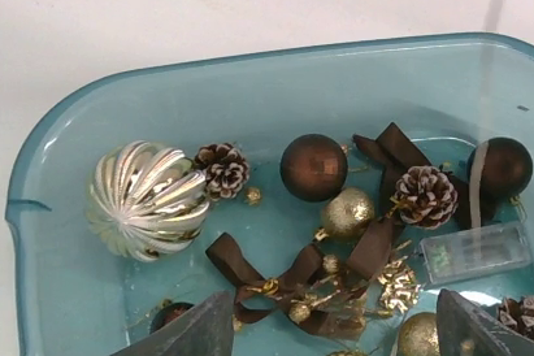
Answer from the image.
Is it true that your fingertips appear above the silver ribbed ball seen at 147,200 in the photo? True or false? false
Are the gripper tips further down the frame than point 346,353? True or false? false
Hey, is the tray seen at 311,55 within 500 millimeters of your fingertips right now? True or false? true
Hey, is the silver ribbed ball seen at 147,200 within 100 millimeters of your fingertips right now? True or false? false
